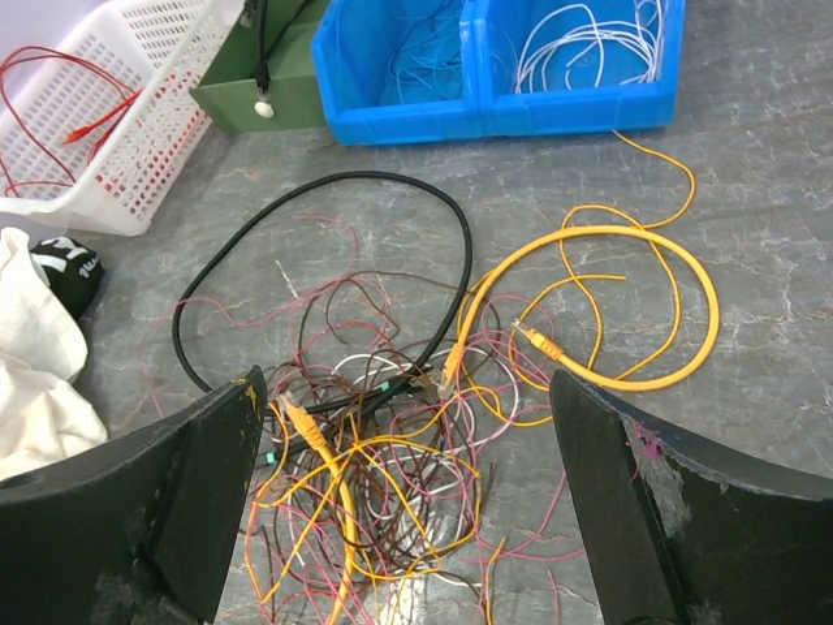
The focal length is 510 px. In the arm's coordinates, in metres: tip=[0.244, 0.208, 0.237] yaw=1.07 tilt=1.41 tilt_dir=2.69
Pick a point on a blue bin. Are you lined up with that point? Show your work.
Blue bin: pixel (385, 117)
Where the gripper would land, going straight down: (521, 509)
Offset right in the image ≈ -0.075 m
Offset up in the image ≈ 0.335 m
Image right, in the arm's axes = (cos(yaw), sin(yaw)) = (cos(1.07), sin(1.07)) = (0.480, 0.877)
Image up, in the arm's axes = (-sin(yaw), cos(yaw)) = (-0.877, 0.480)
Move = offset right · image right + offset up · image up = -0.075 · (0.480, 0.877) + 0.335 · (-0.877, 0.480) = (-0.330, 0.095) m
Target = tip + move = (0.244, 0.208) + (-0.330, 0.095) = (-0.086, 0.303) m
Length of the move = √((-0.330)² + 0.095²) = 0.343 m
Lined up (within 0.02 m)? 0.343 ≥ 0.02, so no
